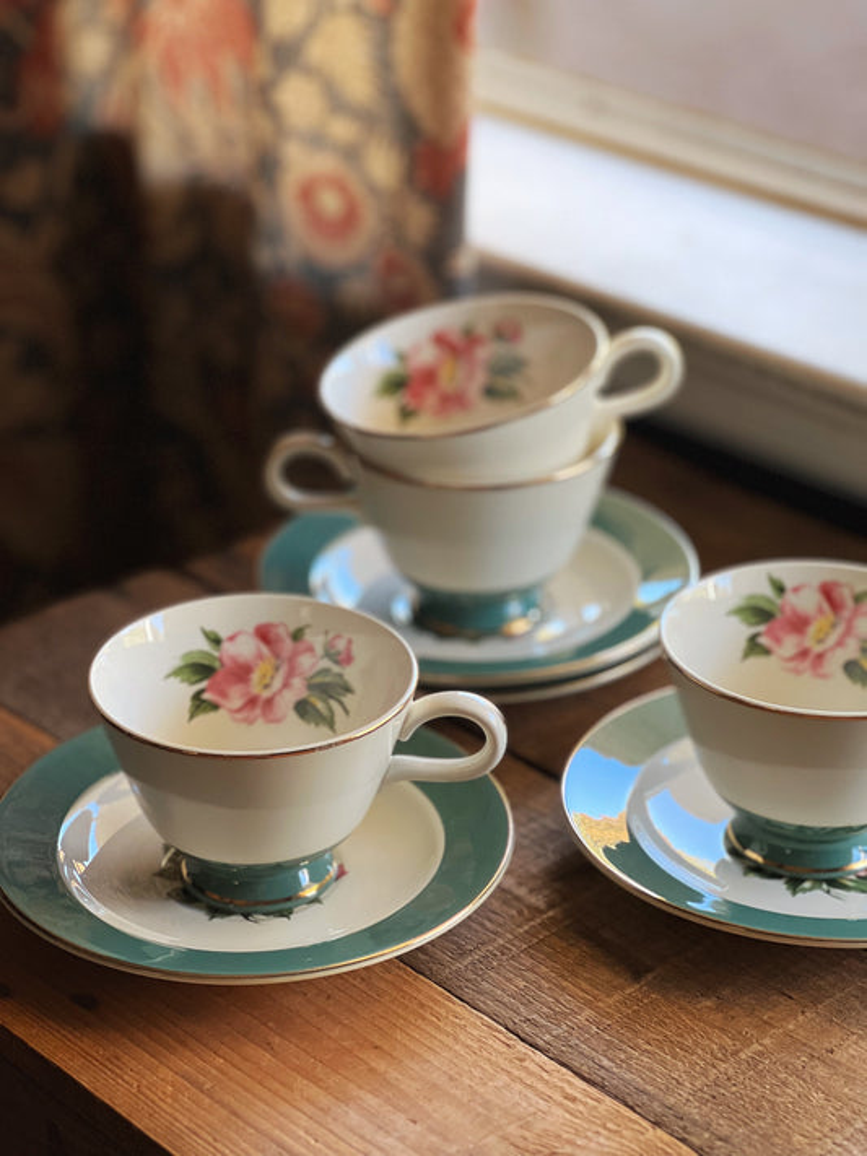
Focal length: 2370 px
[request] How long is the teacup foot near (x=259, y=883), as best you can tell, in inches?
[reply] 2 inches
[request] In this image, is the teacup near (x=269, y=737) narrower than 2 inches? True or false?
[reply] false
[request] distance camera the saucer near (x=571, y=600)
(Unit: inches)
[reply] 34 inches
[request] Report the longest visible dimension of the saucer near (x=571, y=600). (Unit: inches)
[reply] 6 inches
